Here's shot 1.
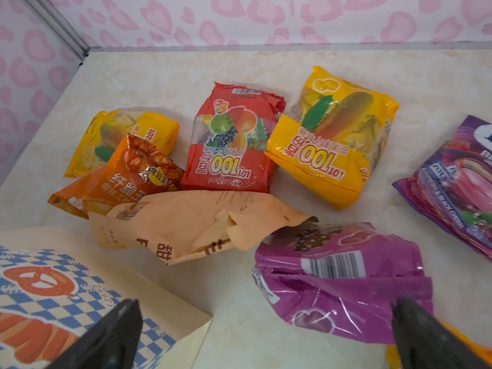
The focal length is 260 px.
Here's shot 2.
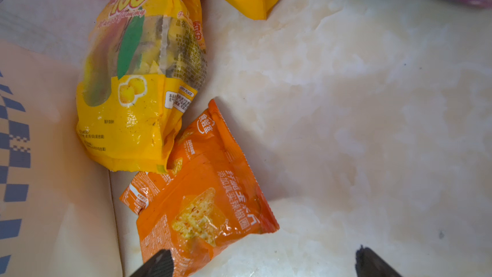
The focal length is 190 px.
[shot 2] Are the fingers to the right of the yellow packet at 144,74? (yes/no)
yes
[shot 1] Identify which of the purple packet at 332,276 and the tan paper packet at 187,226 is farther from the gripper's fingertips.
the tan paper packet
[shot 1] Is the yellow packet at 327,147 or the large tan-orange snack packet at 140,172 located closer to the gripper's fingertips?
the yellow packet
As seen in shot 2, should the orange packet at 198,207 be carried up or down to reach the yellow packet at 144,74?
up
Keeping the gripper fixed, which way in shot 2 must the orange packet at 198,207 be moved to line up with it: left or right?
right
